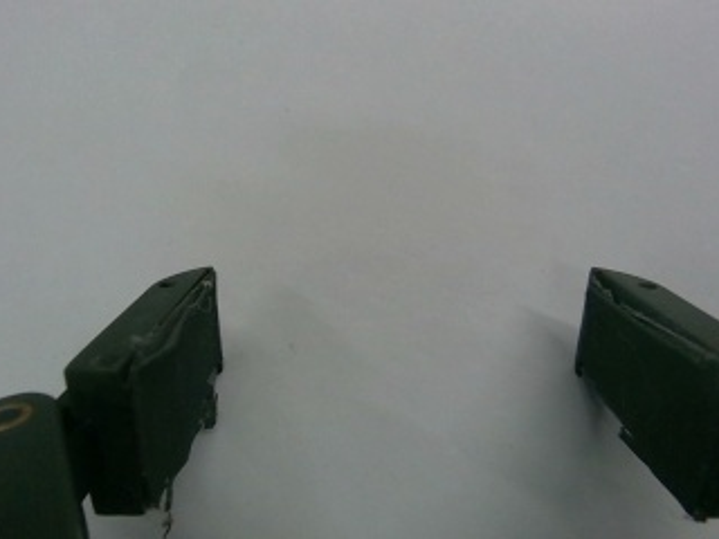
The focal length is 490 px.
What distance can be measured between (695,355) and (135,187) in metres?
0.128

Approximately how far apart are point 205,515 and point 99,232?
0.074 meters

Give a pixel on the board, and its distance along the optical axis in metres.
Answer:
(389, 167), 0.134 metres

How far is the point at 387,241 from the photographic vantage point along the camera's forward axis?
4.78 inches

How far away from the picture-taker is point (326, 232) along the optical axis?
0.403 feet

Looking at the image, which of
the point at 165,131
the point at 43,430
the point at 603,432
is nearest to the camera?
the point at 43,430

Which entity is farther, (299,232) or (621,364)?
(299,232)

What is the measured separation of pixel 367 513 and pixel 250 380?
1.39 inches

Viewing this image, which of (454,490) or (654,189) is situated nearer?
(454,490)

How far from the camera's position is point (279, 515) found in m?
0.091

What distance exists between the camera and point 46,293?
0.115m

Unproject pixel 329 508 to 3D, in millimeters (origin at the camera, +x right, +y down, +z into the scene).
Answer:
(-6, 45, 91)

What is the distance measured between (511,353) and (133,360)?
7.7cm

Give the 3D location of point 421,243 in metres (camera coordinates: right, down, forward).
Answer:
(0.015, -0.006, 0.121)

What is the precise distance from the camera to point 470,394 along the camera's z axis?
10.2 cm

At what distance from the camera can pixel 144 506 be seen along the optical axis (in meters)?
0.064

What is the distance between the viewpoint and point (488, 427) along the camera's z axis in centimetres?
9.9

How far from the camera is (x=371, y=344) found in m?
0.108
